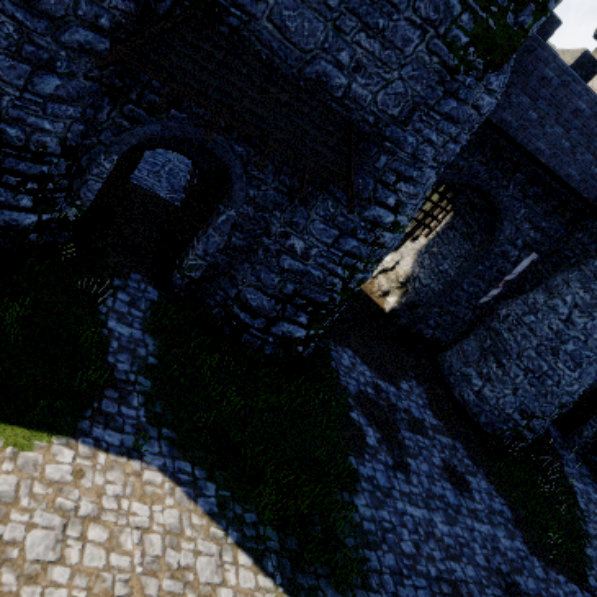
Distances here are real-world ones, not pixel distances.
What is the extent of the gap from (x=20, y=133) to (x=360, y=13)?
721 centimetres

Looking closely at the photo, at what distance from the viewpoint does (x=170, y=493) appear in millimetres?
10099

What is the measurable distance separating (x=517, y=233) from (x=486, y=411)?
674 cm

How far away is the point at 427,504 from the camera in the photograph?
15.1 metres

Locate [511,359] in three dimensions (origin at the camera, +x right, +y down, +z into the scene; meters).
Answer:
(7.87, 2.06, 19.87)

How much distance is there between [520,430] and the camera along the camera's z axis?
20.3 metres

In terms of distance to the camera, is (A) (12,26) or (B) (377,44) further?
(B) (377,44)

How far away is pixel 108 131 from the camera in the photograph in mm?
10968

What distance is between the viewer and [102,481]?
9.34 meters

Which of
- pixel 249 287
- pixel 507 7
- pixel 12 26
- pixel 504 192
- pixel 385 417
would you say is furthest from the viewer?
pixel 504 192

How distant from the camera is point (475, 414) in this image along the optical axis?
2041cm

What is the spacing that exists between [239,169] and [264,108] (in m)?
1.90

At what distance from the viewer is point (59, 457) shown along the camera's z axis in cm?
908

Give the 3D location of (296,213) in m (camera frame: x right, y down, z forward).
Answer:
(-0.03, -2.21, 12.95)

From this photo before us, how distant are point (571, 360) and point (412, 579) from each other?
33.1 ft

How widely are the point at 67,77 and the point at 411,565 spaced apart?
12.8 metres

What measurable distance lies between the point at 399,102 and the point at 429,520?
34.9 feet

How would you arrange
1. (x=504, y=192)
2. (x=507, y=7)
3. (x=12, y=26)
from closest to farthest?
(x=12, y=26) < (x=507, y=7) < (x=504, y=192)

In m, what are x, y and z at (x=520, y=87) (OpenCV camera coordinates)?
(6.78, -6.45, 14.96)

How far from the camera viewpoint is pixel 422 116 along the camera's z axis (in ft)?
39.0

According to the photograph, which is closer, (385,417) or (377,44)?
(377,44)

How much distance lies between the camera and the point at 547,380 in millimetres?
19306

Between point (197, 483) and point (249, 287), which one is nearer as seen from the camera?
point (197, 483)
